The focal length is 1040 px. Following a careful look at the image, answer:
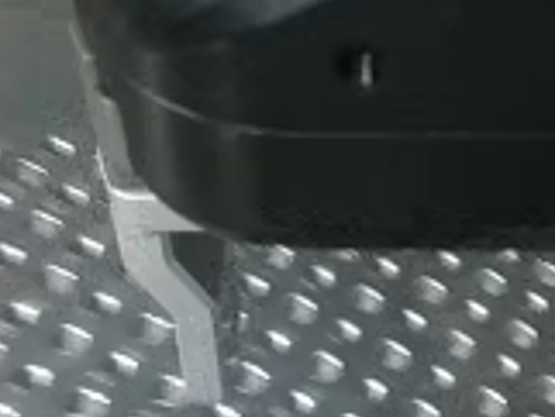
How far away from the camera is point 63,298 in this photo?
0.267m

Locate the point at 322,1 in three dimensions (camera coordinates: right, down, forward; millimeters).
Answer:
(3, -14, 75)

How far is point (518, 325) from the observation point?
28.8cm

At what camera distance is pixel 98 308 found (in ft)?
0.876

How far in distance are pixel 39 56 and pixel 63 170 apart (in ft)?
0.168

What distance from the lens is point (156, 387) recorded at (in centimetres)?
25.2

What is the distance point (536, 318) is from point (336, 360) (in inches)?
2.50

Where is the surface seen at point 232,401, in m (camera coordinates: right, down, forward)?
(-0.011, 0.047, 0.252)

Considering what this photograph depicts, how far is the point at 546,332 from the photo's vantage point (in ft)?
0.946

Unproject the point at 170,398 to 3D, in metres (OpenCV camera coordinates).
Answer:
(-0.026, 0.046, 0.251)

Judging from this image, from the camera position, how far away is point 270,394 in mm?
256

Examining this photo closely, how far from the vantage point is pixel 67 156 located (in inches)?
11.97

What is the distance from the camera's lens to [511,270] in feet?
0.997

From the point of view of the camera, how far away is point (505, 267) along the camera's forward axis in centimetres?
30.4
